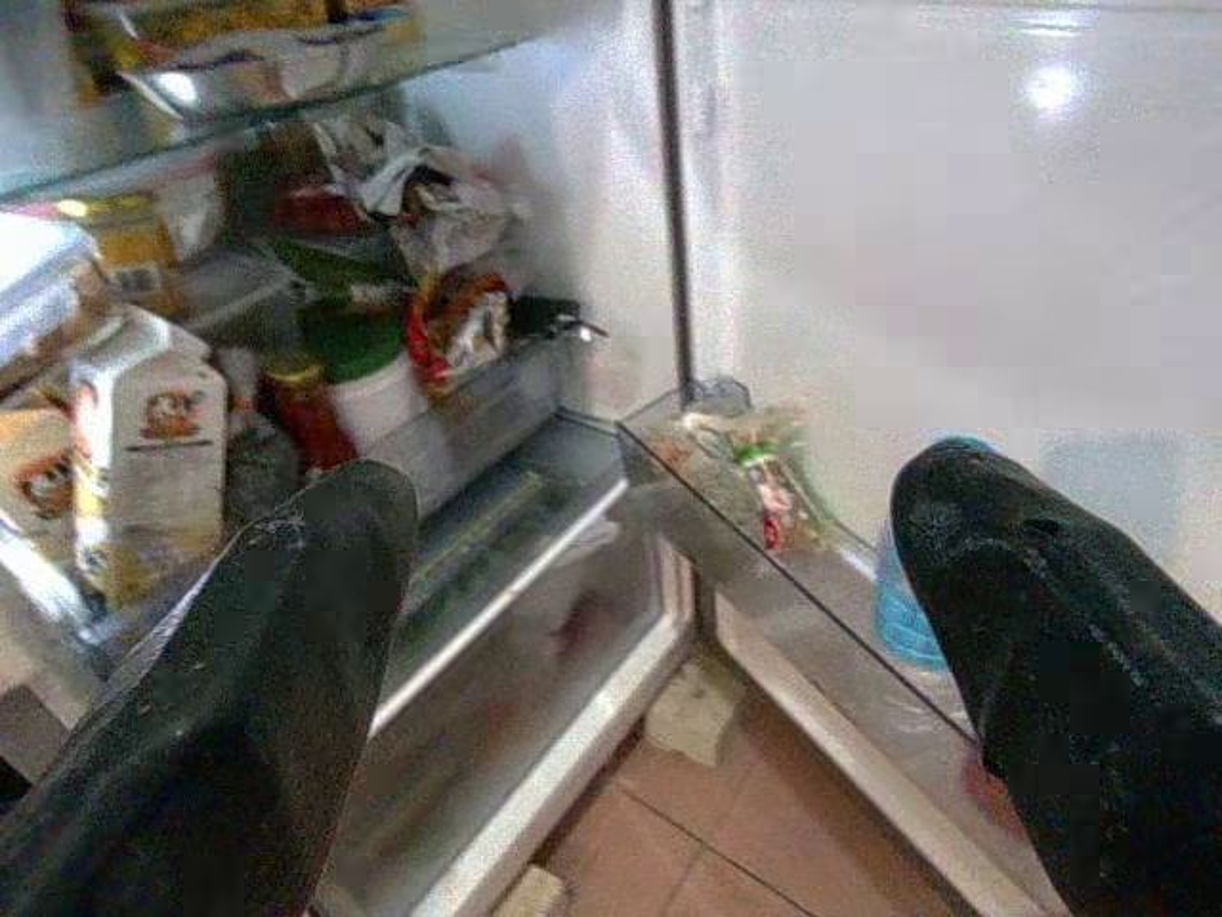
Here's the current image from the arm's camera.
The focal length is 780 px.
(1) The green lid located at (x=354, y=344) width? [millimetres]
Solution: The green lid located at (x=354, y=344): about 77 mm.
(2) Who's closer to the camera, the green lid located at (x=354, y=344) or the milk carton located at (x=146, y=392)?
Solution: I'd say the milk carton.
(3) What's the distance to the small jar located at (x=125, y=224) from the camera position? [millimetres]
Solution: It's 554 mm away.
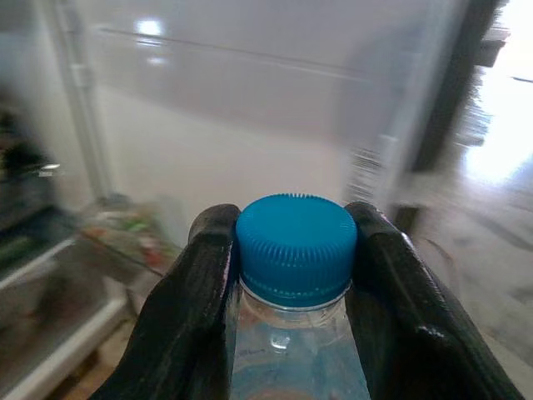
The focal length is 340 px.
(4) The blue cap width? [millimetres]
Solution: The blue cap: about 25 mm.
(5) What's the distance to the blue cap from the camera position? [millimetres]
Solution: It's 74 mm away.
